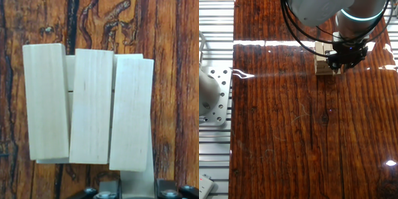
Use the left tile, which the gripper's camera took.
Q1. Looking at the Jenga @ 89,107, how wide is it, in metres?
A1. 0.025 metres.

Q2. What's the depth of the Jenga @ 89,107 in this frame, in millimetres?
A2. 224 millimetres.

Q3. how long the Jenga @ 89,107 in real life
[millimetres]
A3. 75 millimetres.

